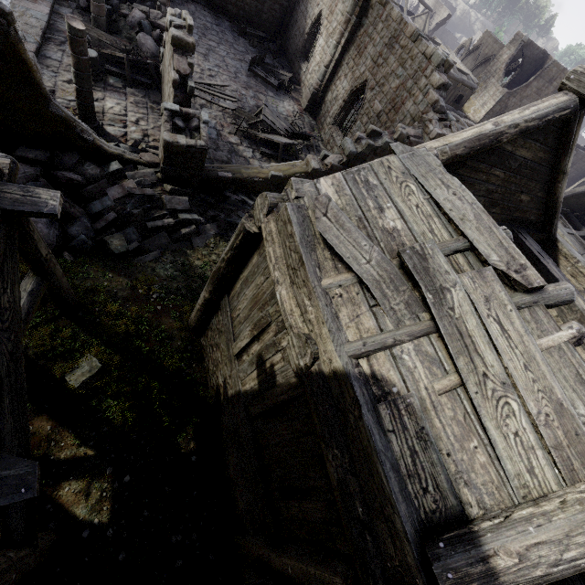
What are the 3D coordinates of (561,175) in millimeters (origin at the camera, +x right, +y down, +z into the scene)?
(5745, -2487, 6242)

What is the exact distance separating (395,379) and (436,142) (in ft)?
12.9

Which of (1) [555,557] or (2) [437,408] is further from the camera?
(2) [437,408]

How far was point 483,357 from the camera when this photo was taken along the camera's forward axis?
9.73 ft

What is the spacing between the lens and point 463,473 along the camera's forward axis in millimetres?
2672

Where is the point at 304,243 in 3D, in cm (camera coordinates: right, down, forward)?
(17, -66, 396)

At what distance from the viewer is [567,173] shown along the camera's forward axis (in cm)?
619

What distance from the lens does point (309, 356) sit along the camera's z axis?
11.5 ft

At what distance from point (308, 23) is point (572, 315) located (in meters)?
24.6

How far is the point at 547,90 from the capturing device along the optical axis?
33312 millimetres

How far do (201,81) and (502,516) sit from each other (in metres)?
20.1

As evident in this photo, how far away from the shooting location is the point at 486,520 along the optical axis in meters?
2.38

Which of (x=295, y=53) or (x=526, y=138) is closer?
(x=526, y=138)

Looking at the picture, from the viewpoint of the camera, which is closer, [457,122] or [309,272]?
[309,272]

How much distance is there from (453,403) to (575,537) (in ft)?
3.74

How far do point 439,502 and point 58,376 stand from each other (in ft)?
24.6

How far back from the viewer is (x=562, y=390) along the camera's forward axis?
2.88 m

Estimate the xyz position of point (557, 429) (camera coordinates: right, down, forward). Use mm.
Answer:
(2470, 1276, 2730)

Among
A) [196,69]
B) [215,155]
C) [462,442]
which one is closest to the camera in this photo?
[462,442]

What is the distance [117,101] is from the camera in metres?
12.8

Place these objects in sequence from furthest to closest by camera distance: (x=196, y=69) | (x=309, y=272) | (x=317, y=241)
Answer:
(x=196, y=69), (x=317, y=241), (x=309, y=272)

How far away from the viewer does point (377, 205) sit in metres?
4.19

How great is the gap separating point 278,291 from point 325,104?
19.1 meters
